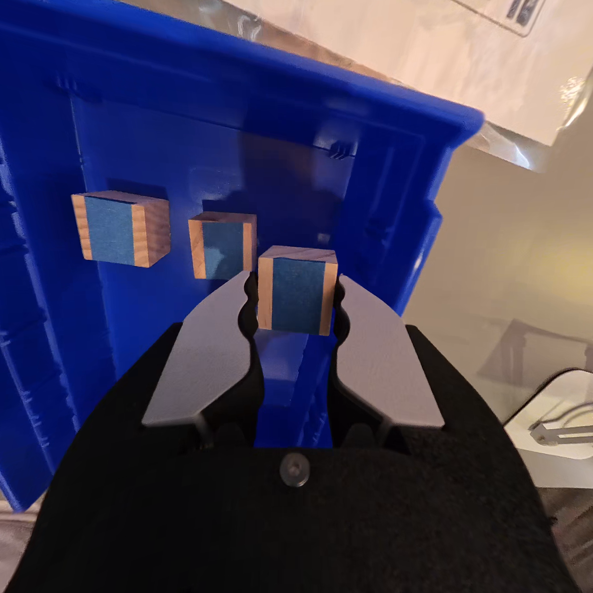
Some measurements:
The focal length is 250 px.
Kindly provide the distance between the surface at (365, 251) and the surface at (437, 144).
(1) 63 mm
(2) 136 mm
1
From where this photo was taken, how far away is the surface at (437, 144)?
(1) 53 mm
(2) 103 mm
2
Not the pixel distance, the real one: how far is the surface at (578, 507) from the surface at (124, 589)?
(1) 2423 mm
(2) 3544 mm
2
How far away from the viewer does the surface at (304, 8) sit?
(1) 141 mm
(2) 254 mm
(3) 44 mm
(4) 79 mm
1
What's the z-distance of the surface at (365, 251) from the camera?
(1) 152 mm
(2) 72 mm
1
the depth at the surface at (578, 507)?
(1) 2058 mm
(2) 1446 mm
1
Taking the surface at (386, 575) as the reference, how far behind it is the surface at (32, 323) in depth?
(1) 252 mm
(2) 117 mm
2
